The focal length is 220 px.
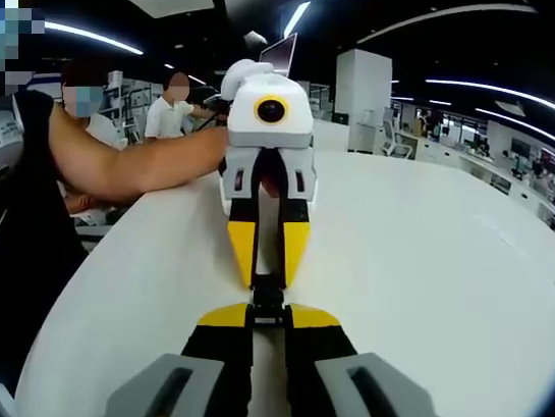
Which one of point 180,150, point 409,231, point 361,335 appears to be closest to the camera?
point 361,335

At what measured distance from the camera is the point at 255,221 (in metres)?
0.16

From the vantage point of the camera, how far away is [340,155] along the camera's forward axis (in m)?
0.61

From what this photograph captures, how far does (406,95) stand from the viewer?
421.6 centimetres

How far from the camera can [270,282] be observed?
5.88 inches

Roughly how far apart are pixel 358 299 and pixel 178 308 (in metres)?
0.13

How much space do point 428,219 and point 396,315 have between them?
20.2 centimetres

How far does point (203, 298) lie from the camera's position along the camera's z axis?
138mm

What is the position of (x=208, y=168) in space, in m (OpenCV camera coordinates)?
(-0.106, -0.062, 0.316)

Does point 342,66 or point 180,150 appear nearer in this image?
point 180,150

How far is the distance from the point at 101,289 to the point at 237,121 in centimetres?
17.9

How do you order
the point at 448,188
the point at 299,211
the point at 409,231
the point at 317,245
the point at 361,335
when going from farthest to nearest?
the point at 448,188, the point at 409,231, the point at 317,245, the point at 299,211, the point at 361,335

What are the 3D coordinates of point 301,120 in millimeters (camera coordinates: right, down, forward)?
(19, -67, 155)

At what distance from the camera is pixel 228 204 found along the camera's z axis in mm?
175

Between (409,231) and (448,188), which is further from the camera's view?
(448,188)

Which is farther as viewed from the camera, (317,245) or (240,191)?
(317,245)

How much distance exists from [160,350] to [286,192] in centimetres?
15.0

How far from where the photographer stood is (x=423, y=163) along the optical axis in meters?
0.67

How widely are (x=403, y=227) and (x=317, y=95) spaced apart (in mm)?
5609

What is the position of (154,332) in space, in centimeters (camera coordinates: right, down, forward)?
(-7.8, 7.9, 10.4)

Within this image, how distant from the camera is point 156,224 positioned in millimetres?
223

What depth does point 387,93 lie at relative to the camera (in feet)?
12.71

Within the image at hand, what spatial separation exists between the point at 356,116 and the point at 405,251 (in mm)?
4703
